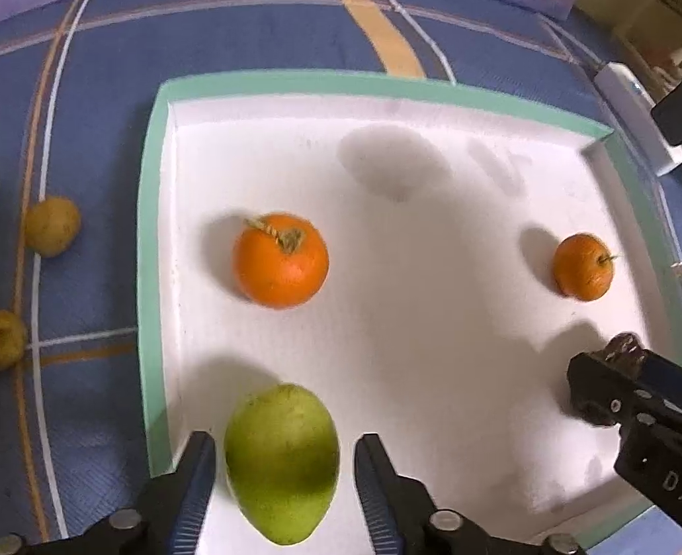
Q1. What's the depth to the pale green fruit seen at (280, 457)?
A1. 3.9 inches

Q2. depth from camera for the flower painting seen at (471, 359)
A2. I can't find the flower painting in this picture.

Q3. Is it the case that the point at (318, 465) lies farther from the camera than the point at (594, 361)?
A3. no

